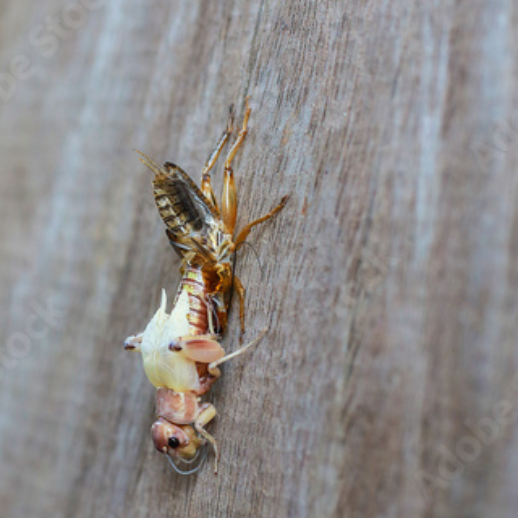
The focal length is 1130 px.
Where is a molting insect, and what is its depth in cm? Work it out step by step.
Location: (196, 300)
Opposite edges: (177, 468), (232, 109)
Apparent size = √((232 − 177)² + (468 − 109)²) = 363 px
Real size ≈ 4.0 cm
Depth = focal length × real size ÷ apparent size = 1130 × 4.0 ÷ 363 = 12.5 cm
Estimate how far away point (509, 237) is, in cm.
10.3
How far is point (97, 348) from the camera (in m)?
0.140
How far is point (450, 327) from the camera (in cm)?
10.5
